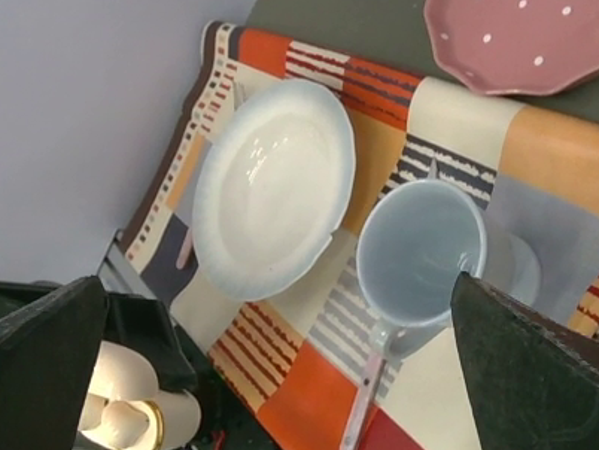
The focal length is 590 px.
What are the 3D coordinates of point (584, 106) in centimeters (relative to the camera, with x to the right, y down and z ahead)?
(18.9, -7.9, 38.5)

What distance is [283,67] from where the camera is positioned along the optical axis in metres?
0.601

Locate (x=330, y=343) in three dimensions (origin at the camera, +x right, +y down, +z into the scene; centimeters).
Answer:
(2.5, 9.7, 48.3)

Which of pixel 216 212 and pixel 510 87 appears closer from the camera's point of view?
pixel 510 87

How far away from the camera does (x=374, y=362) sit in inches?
17.40

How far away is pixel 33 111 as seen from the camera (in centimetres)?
65.1

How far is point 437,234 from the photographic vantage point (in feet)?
1.231

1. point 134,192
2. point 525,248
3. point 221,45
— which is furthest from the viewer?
point 134,192

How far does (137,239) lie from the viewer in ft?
2.430

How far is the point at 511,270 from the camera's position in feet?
1.134

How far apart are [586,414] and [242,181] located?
0.511 meters

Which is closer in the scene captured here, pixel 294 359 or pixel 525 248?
pixel 525 248

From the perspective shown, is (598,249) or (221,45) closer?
(598,249)

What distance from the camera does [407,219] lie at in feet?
1.203

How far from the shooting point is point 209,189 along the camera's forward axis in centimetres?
59.6

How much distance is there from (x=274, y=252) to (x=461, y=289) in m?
0.383

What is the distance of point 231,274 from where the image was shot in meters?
0.537

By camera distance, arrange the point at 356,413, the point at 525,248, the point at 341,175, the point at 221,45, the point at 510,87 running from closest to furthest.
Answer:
the point at 525,248, the point at 510,87, the point at 356,413, the point at 341,175, the point at 221,45

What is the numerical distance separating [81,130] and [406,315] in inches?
20.04

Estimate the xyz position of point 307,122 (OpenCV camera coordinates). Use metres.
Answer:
(0.007, -0.092, 0.527)

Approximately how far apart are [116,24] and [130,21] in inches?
0.64

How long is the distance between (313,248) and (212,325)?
0.573ft

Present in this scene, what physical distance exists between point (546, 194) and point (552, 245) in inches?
1.29
